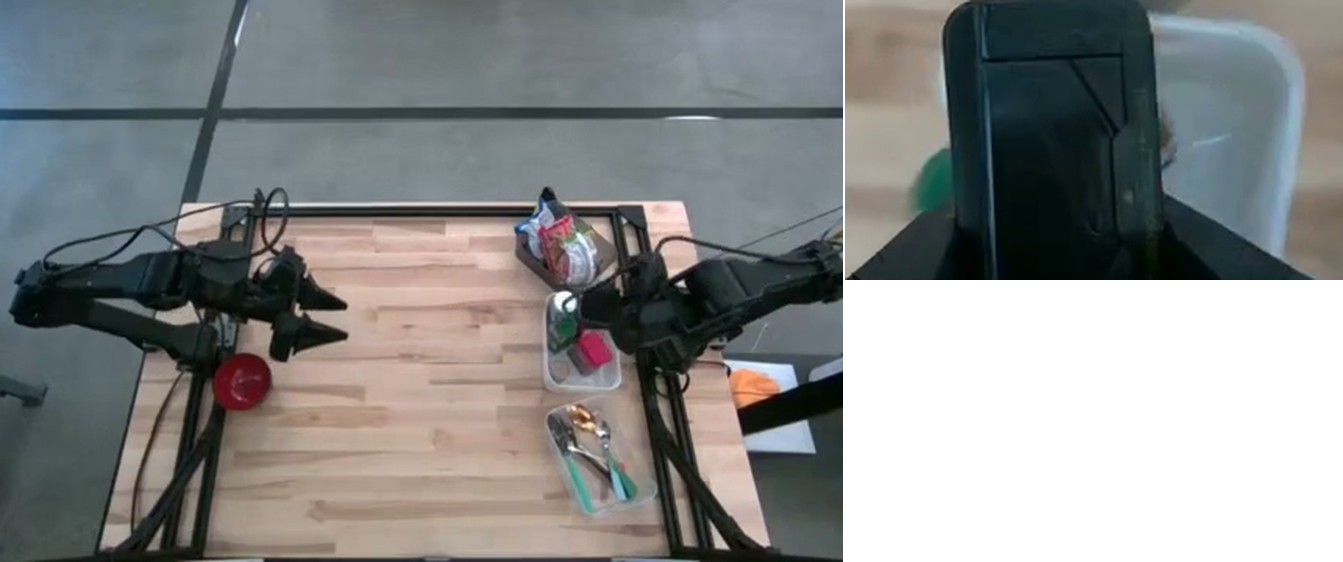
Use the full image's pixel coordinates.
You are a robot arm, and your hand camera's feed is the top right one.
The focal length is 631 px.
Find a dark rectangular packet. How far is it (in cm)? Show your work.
Location: (1050, 167)
Edge pixels: (954, 200), (1160, 188)
Size in pixels = √((1160 - 954)² + (200 - 188)²) = 206 px
Physical size ≈ 3.0 cm
Distance = focal length × physical size / size in pixels = 631 × 3.0 / 206 = 9.2 cm
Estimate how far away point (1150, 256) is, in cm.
8.9
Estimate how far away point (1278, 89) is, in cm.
23.5
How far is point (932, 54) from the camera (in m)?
0.354
